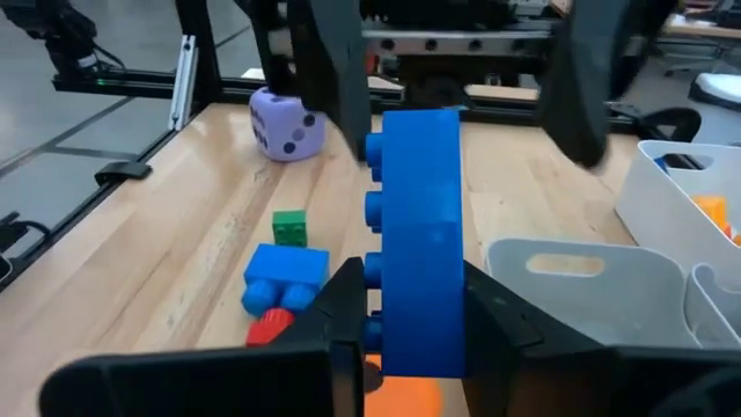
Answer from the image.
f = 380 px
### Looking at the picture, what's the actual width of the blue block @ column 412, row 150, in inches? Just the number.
0.7

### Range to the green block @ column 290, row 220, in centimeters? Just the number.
35.2

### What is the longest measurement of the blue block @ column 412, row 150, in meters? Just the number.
0.061

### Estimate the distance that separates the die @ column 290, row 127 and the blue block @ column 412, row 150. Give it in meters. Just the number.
0.402

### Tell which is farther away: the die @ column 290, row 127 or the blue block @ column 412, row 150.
die

